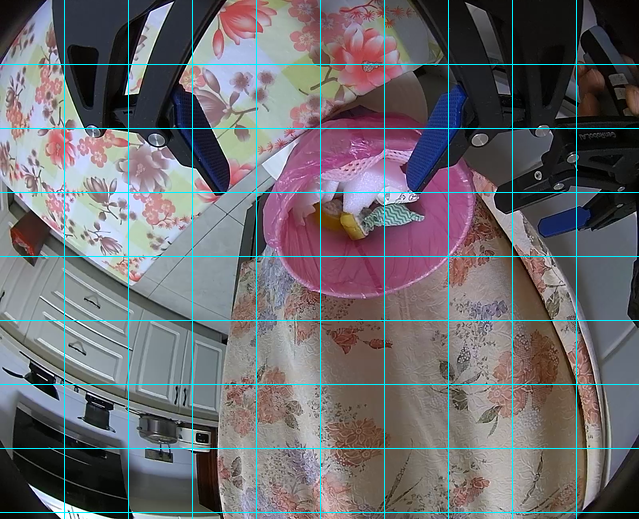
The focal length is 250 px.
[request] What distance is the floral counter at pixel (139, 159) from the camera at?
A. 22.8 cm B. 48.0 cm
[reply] A
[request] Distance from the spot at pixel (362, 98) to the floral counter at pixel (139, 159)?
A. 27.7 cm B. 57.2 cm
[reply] A
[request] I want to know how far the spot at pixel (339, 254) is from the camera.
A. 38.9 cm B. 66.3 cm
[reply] A
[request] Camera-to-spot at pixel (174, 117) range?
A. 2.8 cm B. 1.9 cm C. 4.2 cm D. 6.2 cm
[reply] D
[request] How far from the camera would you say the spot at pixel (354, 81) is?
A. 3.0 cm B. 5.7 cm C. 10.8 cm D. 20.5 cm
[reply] D
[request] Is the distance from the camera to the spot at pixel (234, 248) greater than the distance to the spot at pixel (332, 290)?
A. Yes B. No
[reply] A
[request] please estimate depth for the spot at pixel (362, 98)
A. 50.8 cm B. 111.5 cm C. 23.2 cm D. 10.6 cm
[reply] C
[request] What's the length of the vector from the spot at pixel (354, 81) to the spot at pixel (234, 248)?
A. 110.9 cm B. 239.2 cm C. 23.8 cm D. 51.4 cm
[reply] A
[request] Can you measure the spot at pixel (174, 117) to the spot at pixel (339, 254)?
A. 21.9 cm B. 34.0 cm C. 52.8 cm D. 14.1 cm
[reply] B
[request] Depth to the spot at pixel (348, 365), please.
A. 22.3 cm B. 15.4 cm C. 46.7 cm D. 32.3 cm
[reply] D
